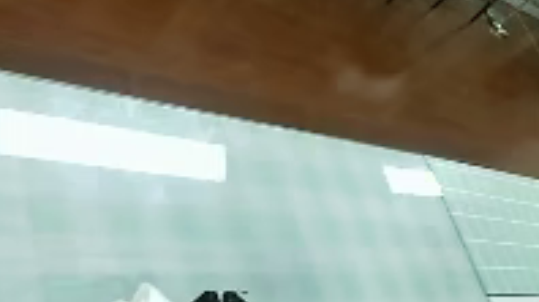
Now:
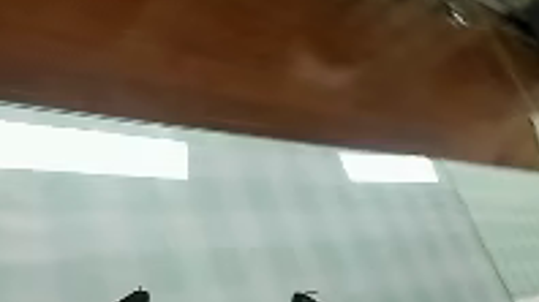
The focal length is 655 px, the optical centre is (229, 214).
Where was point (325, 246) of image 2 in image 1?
[282, 216]
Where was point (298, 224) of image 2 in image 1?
[258, 195]
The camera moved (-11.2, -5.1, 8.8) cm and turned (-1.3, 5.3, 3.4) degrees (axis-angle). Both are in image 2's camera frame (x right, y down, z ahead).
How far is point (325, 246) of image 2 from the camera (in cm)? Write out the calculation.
Match in image 1: (282, 216)
Lens distortion: small
With the camera's turn undone = (282, 216) rotated by (1.3, -5.3, -3.4) degrees = (221, 200)
Shift in x = 221 - 325 = -104 px
Pixels from centre = 221 - 229 = -8 px
Depth = (focal length × move right - pixels from centre × move ahead) / shift = (655 × (-11.2) - (-8) × 8.8) / (-104) = (-7336 - (-70.4)) / (-104) = -7265.6 / (-104) = 69.9 cm
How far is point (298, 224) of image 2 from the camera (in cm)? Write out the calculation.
Match in image 1: (258, 195)
Lens distortion: small
With the camera's turn undone = (258, 195) rotated by (1.3, -5.3, -3.4) degrees = (196, 180)
Shift in x = 196 - 298 = -102 px
Pixels from centre = 196 - 229 = -33 px
Depth = (focal length × move right - pixels from centre × move ahead) / shift = (655 × (-11.2) - (-33) × 8.8) / (-102) = (-7336 - (-290.4)) / (-102) = -7045.6 / (-102) = 69.1 cm
